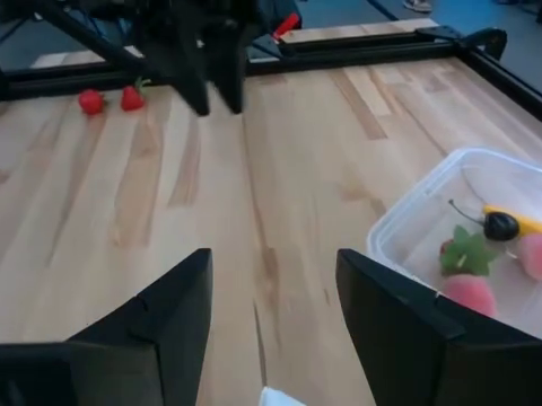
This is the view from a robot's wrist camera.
Q: Before grasping the small round pink toy fruit at (x=468, y=289), does the gripper need to go left?
A: no
Q: For the hand to aim right at the small round pink toy fruit at (x=468, y=289), up or down according to its camera?
A: In the picture, down.
Q: How far ahead of the fingertips, in the direction they point, is the small round pink toy fruit at (x=468, y=289)?
A: Approx. 4.5 inches.
